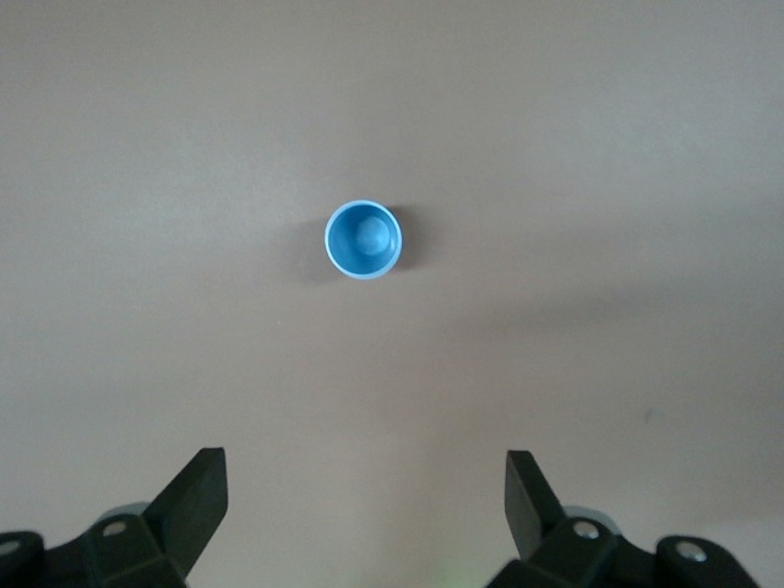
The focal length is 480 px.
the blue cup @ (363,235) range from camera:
0.583 m.
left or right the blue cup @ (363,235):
Left.
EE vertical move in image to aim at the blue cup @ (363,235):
Up.
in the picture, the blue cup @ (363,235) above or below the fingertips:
Above.
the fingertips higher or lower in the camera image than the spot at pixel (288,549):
Higher.
